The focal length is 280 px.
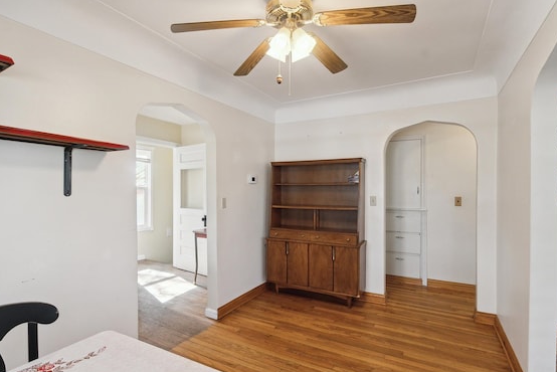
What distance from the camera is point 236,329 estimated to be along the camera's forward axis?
2.79 meters

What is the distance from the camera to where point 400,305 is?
3474 millimetres

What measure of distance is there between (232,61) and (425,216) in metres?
3.41

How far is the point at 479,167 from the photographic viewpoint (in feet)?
10.1

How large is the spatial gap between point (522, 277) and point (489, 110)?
1.81 m

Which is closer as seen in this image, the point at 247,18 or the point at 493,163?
the point at 247,18

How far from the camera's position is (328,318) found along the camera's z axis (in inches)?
121

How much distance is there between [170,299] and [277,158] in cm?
239

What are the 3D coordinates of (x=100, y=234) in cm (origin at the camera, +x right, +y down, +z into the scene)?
(-124, 34, 189)

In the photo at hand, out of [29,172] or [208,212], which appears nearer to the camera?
[29,172]

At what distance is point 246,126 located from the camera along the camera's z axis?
140 inches

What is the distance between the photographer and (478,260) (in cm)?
309

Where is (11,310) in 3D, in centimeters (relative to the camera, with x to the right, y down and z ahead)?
(-110, 51, 109)

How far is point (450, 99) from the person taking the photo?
3.25 metres

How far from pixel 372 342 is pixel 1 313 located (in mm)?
2677

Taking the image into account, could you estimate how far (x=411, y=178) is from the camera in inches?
168

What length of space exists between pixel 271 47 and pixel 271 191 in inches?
91.2

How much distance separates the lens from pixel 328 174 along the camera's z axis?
153 inches

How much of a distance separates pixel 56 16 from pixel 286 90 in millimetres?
2269

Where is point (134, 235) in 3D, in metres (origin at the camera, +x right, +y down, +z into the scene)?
(-1.12, 0.39, 2.13)

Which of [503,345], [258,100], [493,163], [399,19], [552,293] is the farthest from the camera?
[258,100]

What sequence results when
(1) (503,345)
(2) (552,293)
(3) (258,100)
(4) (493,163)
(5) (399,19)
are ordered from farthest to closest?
(3) (258,100) > (4) (493,163) > (1) (503,345) > (2) (552,293) > (5) (399,19)

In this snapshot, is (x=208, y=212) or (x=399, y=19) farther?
(x=208, y=212)
